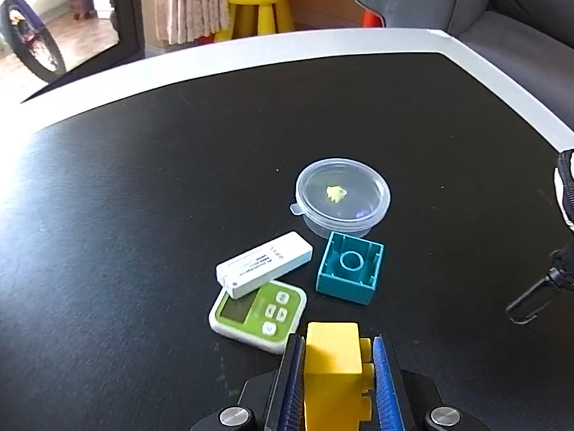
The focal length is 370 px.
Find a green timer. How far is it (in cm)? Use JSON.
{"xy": [258, 316], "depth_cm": 19.2}
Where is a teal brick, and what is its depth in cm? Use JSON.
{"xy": [350, 266], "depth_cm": 20.9}
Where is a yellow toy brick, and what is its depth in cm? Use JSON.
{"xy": [332, 378], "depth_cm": 11.0}
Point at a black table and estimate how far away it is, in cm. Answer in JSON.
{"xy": [97, 212], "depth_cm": 22.5}
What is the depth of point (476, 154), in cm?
31.7
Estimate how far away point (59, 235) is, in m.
0.21
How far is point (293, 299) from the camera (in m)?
0.20
